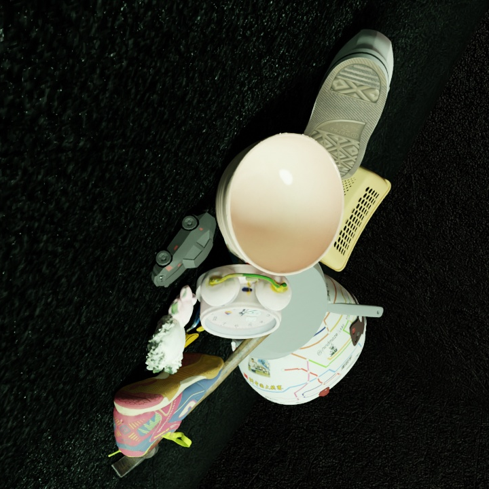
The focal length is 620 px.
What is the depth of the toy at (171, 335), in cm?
75.2
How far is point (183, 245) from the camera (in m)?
0.616
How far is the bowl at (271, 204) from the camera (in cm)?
67.6
